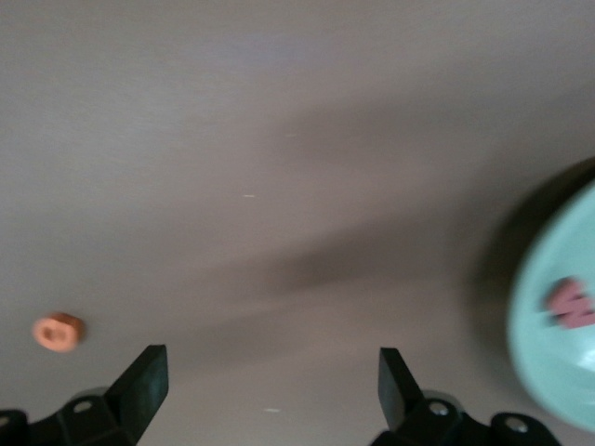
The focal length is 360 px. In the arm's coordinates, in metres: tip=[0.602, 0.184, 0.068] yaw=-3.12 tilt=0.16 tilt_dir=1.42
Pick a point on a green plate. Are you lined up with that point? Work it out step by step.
Green plate: at (548, 363)
Going straight down, the gripper lands at: (285, 285)
Error right in the picture ≈ 0.175 m
Error up in the picture ≈ -0.052 m
Picture right, in the arm's axes = (cos(yaw), sin(yaw)) = (cos(-3.12), sin(-3.12)) = (-1.000, -0.022)
Picture up, in the arm's axes = (-sin(yaw), cos(yaw)) = (0.022, -1.000)
Move = error right × picture right + error up × picture up = 0.175 × (-1.000, -0.022) + (-0.052) × (0.022, -1.000) = (-0.176, 0.048) m
Goal = tip + move = (0.602, 0.184) + (-0.176, 0.048) = (0.426, 0.232) m
Distance to move = √((-0.176)² + 0.048²) = 0.182 m
Lined up (within 0.02 m)? 0.182 ≥ 0.02, so no
